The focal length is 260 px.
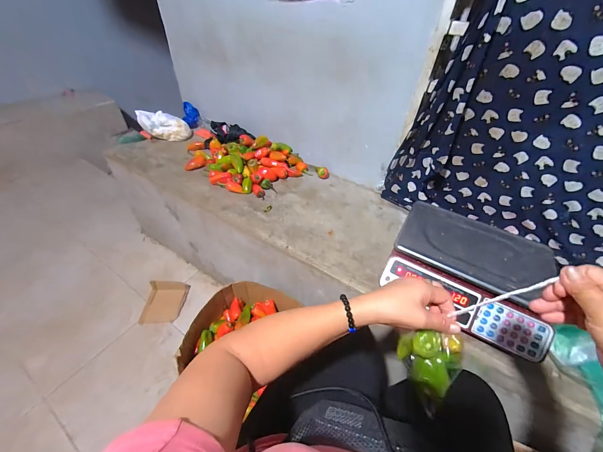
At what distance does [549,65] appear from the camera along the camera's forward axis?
53.5 centimetres

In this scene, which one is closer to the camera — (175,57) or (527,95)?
(527,95)

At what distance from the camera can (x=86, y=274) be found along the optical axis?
1248 mm

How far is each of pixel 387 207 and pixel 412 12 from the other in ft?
1.755

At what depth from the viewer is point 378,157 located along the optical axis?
91.7 centimetres

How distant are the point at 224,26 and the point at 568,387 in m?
1.384

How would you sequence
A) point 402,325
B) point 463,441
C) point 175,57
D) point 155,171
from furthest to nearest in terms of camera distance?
1. point 175,57
2. point 155,171
3. point 463,441
4. point 402,325

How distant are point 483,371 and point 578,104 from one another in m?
0.613

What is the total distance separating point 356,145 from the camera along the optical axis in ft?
3.055

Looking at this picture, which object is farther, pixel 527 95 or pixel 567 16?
pixel 527 95

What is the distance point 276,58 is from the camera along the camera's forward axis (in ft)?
2.987

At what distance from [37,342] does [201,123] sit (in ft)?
3.828

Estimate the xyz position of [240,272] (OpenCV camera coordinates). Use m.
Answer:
(-0.243, 0.184, 1.023)

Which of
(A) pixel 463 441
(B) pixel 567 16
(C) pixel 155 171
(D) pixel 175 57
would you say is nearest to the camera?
(A) pixel 463 441

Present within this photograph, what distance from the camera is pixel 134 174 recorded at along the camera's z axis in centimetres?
101.1

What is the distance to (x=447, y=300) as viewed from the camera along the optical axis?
0.344m

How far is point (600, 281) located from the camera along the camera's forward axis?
0.257 metres

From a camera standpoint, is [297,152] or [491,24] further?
[297,152]

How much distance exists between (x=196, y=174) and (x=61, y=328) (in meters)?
0.942

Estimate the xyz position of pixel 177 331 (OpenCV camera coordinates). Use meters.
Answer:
(-0.502, 0.429, 1.049)

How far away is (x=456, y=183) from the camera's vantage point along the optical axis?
787 mm

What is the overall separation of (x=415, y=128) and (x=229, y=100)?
0.785 meters

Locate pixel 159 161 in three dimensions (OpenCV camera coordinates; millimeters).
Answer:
(-565, -255, 1027)
